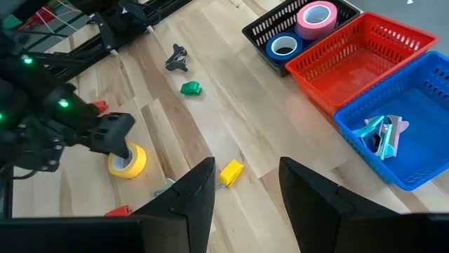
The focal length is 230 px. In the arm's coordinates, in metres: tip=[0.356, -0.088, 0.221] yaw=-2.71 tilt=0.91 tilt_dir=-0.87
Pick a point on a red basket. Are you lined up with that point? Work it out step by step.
Red basket: pixel (365, 60)
Going straight down, the gripper lands at: (292, 221)
Offset right in the picture ≈ 0.146 m
Offset up in the picture ≈ 0.235 m
Picture right, in the arm's axes = (cos(yaw), sin(yaw)) = (cos(-2.71), sin(-2.71)) = (-0.908, -0.418)
Picture up, in the arm's axes = (-sin(yaw), cos(yaw)) = (0.418, -0.908)
Move = offset right × picture right + offset up × picture up = 0.146 × (-0.908, -0.418) + 0.235 × (0.418, -0.908) = (-0.034, -0.274) m
Goal = tip + move = (0.356, -0.088) + (-0.034, -0.274) = (0.322, -0.362) m
Length of the move = √((-0.034)² + (-0.274)²) = 0.276 m
Lined up (within 0.02 m)? 0.276 ≥ 0.02, so no
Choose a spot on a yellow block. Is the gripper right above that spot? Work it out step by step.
Yellow block: pixel (230, 172)
Going straight down, the gripper lands at: (292, 221)
Offset right in the picture ≈ -0.079 m
Offset up in the picture ≈ 0.066 m
Picture right, in the arm's axes = (cos(yaw), sin(yaw)) = (cos(-2.71), sin(-2.71)) = (-0.908, -0.418)
Picture up, in the arm's axes = (-sin(yaw), cos(yaw)) = (0.418, -0.908)
Move = offset right × picture right + offset up × picture up = -0.079 × (-0.908, -0.418) + 0.066 × (0.418, -0.908) = (0.099, -0.027) m
Goal = tip + move = (0.356, -0.088) + (0.099, -0.027) = (0.455, -0.115) m
Length of the move = √(0.099² + (-0.027)²) = 0.103 m
Lined up (within 0.02 m)? 0.103 ≥ 0.02, so no
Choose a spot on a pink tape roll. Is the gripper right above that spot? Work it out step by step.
Pink tape roll: pixel (316, 17)
Going straight down, the gripper lands at: (292, 221)
Offset right in the picture ≈ 0.085 m
Offset up in the picture ≈ 0.314 m
Picture right, in the arm's axes = (cos(yaw), sin(yaw)) = (cos(-2.71), sin(-2.71)) = (-0.908, -0.418)
Picture up, in the arm's axes = (-sin(yaw), cos(yaw)) = (0.418, -0.908)
Move = offset right × picture right + offset up × picture up = 0.085 × (-0.908, -0.418) + 0.314 × (0.418, -0.908) = (0.054, -0.321) m
Goal = tip + move = (0.356, -0.088) + (0.054, -0.321) = (0.410, -0.409) m
Length of the move = √(0.054² + (-0.321)²) = 0.326 m
Lined up (within 0.02 m)? 0.326 ≥ 0.02, so no
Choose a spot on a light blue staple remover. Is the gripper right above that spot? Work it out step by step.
Light blue staple remover: pixel (379, 133)
Going straight down, the gripper lands at: (292, 221)
Offset right in the picture ≈ 0.123 m
Offset up in the picture ≈ 0.094 m
Picture right, in the arm's axes = (cos(yaw), sin(yaw)) = (cos(-2.71), sin(-2.71)) = (-0.908, -0.418)
Picture up, in the arm's axes = (-sin(yaw), cos(yaw)) = (0.418, -0.908)
Move = offset right × picture right + offset up × picture up = 0.123 × (-0.908, -0.418) + 0.094 × (0.418, -0.908) = (-0.072, -0.137) m
Goal = tip + move = (0.356, -0.088) + (-0.072, -0.137) = (0.284, -0.225) m
Length of the move = √((-0.072)² + (-0.137)²) = 0.155 m
Lined up (within 0.02 m)? 0.155 ≥ 0.02, so no
